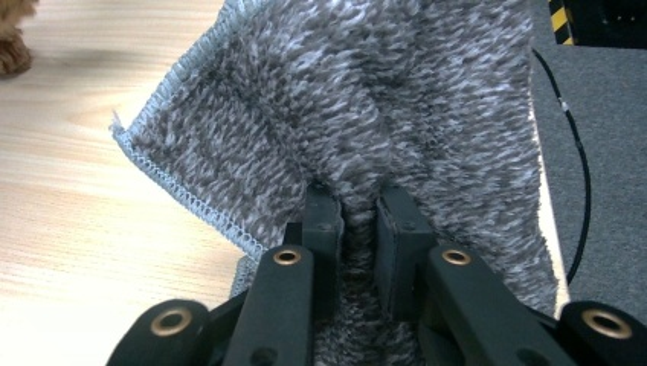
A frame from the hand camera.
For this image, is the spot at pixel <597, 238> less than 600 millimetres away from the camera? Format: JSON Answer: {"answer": false}
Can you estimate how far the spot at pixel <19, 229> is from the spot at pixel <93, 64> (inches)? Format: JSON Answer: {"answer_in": 5.3}
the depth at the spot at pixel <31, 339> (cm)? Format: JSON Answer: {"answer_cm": 15.4}
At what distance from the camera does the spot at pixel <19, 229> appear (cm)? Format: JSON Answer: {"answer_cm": 18.4}
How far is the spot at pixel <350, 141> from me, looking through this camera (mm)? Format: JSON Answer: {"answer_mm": 89}
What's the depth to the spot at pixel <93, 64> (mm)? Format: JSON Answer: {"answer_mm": 252}
